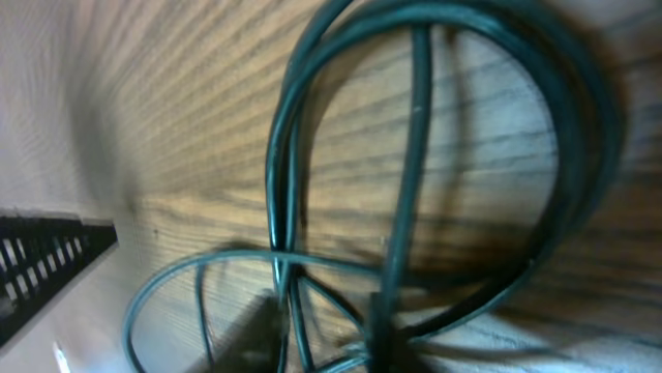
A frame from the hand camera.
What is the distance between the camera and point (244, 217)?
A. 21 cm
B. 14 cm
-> B. 14 cm
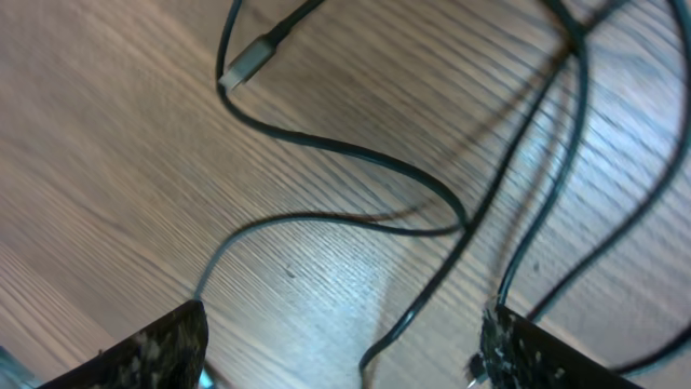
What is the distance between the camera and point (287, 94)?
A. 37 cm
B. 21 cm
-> B. 21 cm
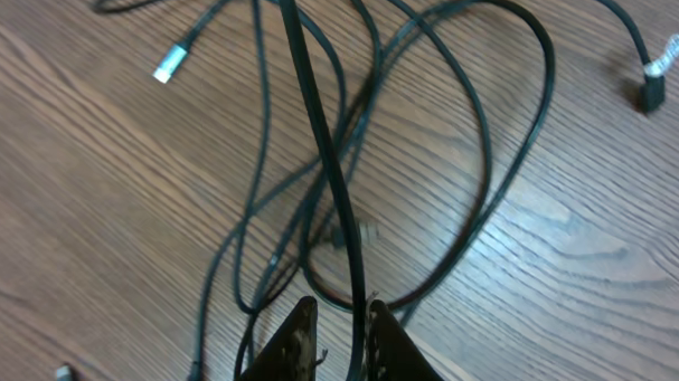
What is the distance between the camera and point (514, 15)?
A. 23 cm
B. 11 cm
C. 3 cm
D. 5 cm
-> A. 23 cm
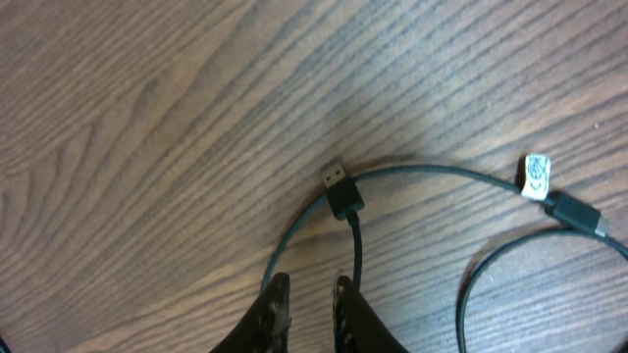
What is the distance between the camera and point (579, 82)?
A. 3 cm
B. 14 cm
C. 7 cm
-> B. 14 cm
